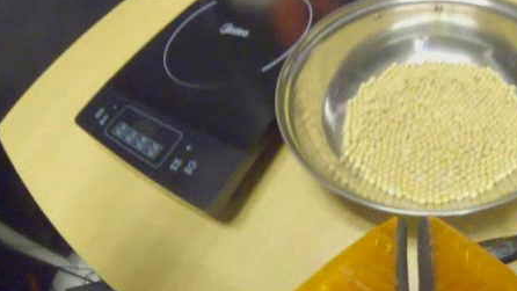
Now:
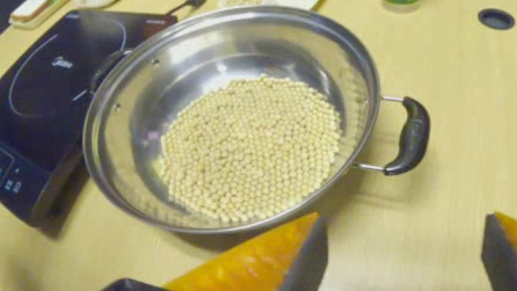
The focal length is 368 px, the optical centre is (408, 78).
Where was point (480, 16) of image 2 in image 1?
out of view
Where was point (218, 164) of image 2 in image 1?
[432, 143]
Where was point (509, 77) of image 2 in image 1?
out of view
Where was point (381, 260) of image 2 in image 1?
out of view
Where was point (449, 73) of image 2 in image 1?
out of view
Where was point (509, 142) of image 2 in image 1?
out of view
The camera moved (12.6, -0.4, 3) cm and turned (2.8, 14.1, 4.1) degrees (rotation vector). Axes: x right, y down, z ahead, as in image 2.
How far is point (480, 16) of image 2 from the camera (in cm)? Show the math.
In image 1: out of view, so can't triangulate
Depth by eye ~ 54.5 cm
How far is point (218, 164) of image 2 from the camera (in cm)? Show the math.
In image 1: (432, 143)
Lens distortion: too large to triangulate
Depth by eye ~ 31.4 cm
